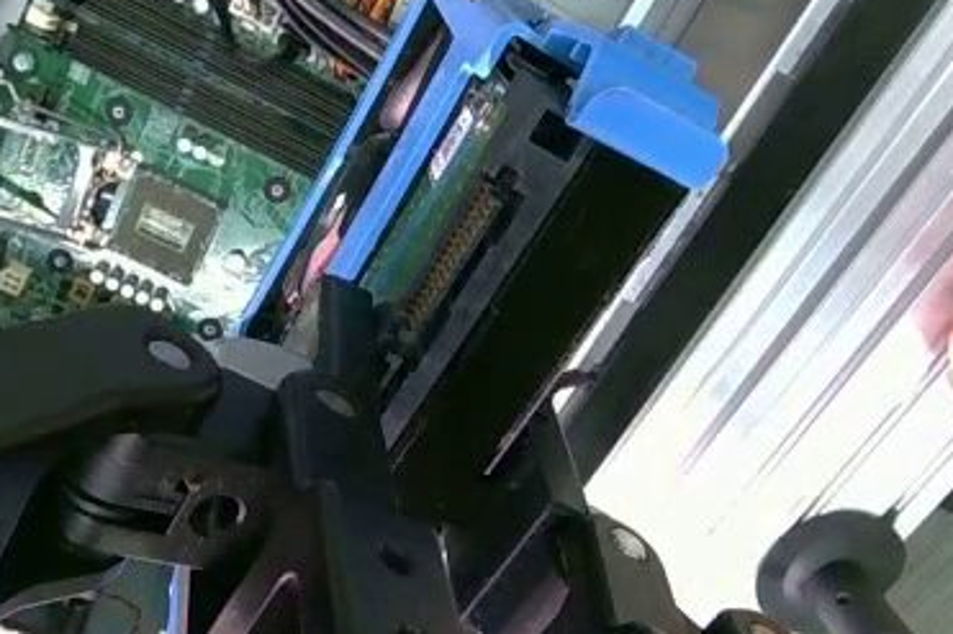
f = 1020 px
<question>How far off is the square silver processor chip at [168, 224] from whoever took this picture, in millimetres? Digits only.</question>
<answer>454</answer>
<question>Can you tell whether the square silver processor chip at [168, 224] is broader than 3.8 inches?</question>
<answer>nope</answer>
